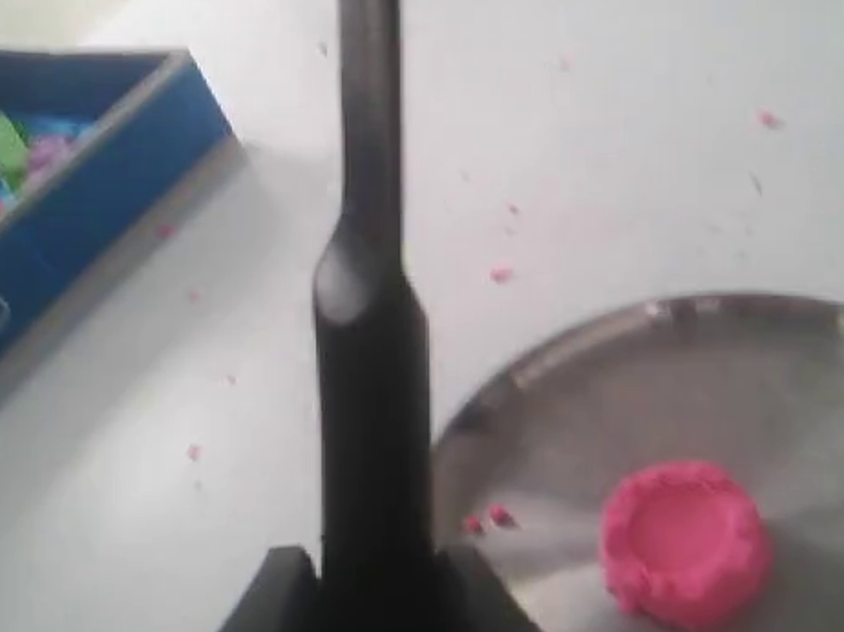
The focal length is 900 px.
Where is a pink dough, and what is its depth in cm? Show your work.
Position in the image: (682, 545)
Edges: (686, 463), (686, 631)
Span in pixels = 631 - 463 = 168 px
Actual span ~ 7.2 cm
Distance = focal length * actual span / span in pixels = 900 * 7.2 / 168 = 38.6 cm
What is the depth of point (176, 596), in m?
0.482
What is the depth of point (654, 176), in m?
0.577
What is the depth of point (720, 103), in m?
0.602
